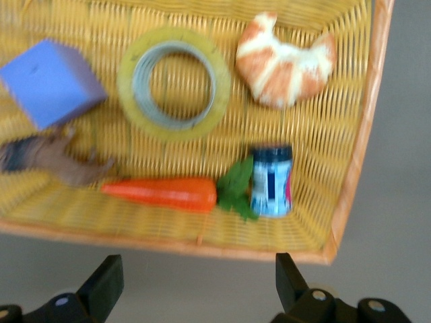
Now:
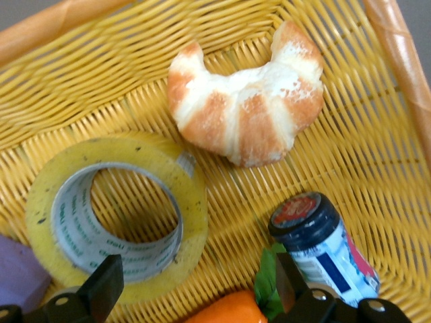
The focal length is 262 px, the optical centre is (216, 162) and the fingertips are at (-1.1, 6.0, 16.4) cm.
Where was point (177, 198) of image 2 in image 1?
[216, 91]
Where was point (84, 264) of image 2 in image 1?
[138, 100]
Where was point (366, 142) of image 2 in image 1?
[330, 128]
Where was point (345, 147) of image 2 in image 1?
[318, 126]
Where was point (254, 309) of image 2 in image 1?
[213, 189]
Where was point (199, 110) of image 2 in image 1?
[256, 51]
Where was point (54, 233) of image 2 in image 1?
[135, 72]
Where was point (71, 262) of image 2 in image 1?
[133, 94]
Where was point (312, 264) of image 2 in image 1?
[262, 175]
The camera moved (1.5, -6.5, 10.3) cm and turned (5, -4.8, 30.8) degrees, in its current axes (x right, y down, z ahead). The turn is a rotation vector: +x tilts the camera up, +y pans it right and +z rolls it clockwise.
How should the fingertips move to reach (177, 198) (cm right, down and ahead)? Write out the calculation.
Match in image 1: (216, 91)
Lens distortion: small
Corrected for the turn = (216, 91) rotated by (-5, 4.8, -30.8) degrees = (207, 118)
Disparity in y = 118 − 198 = -80 px
Pixels from centre = 118 − 162 = -44 px
Depth = (focal length × move down − pixels from centre × move ahead) / disparity = (262 × (-6.5) − (-44) × 10.3) / (-80) = (-1703 − (-453.2)) / (-80) = -1249.8 / (-80) = 15.6 cm
Right of the camera = (x − centre x) × depth / focal length = (177 − 216) × 15.6 / 262 = -2.3 cm
Down from the camera = (y − centre y) × depth / focal length = (198 − 162) × 15.6 / 262 = 2.1 cm
From the fingertips = (right, down, depth) − fingertips = (-2.3, 2.1, 15.6) − (-1.1, 6.0, 16.4) = (-1.2, -3.9, -0.8) cm
Between the fingers? no
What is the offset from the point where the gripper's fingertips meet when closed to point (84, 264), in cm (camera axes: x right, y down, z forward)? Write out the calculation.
Match in image 1: (138, 100)
Lens distortion: small
Corrected for the turn = (138, 100) rotated by (-5, 4.8, -30.8) degrees = (147, 165)
Disparity in y = 165 − 264 = -99 px
Pixels from centre = 165 − 162 = 3 px
Depth = (focal length × move down − pixels from centre × move ahead) / disparity = (262 × (-6.5) − 3 × 10.3) / (-99) = (-1703 − 30.9) / (-99) = -1733.9 / (-99) = 17.5 cm
Right of the camera ≈ -9.0 cm
Down from the camera ≈ 6.9 cm
From the fingertips = (right, down, depth) − fingertips = (-9.0, 6.9, 17.5) − (-1.1, 6.0, 16.4) = (-7.9, 0.9, 1.1) cm
Between the fingers? no
